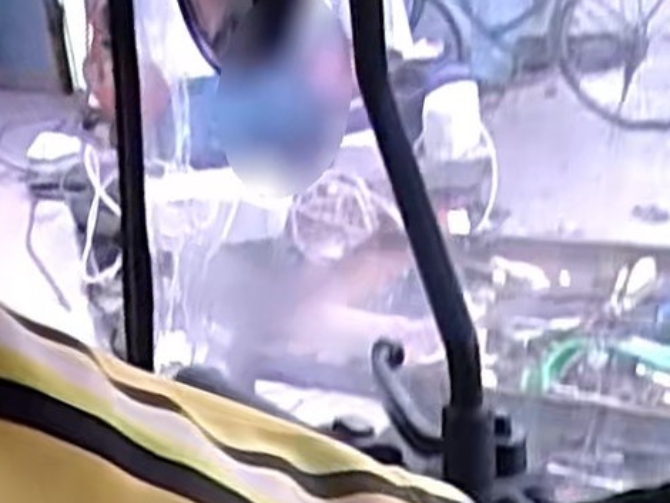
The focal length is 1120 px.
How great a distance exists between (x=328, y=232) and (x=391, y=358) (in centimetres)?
209.0

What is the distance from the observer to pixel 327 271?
2.409 metres

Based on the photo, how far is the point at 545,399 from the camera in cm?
114.4

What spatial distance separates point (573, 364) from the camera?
1.196 m

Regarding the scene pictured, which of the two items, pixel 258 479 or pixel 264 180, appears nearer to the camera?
pixel 258 479

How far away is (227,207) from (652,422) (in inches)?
62.21

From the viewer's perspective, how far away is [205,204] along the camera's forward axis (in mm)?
2552

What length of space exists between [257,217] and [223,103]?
400 millimetres

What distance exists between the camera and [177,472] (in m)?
0.231

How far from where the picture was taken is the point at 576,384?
1.143m

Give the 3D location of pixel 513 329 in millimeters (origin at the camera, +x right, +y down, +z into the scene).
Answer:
(201, 88, 1285)

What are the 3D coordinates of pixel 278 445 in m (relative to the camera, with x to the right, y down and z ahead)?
(-0.014, 0.048, 0.279)

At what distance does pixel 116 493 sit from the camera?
0.726 feet

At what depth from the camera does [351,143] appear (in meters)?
2.739

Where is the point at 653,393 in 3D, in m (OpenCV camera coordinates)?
(0.317, 0.142, 1.154)

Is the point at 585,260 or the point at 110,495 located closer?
the point at 110,495

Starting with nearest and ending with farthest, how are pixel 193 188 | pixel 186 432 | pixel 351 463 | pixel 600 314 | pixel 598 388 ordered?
pixel 186 432 → pixel 351 463 → pixel 598 388 → pixel 600 314 → pixel 193 188

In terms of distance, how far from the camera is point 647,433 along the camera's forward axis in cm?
111.5

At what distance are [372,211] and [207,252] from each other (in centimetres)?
40.9

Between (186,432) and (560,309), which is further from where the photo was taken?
(560,309)

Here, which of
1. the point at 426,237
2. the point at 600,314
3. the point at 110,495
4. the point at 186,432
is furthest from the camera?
the point at 600,314

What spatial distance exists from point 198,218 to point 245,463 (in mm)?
2336

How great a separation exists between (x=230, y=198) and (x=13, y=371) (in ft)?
7.458
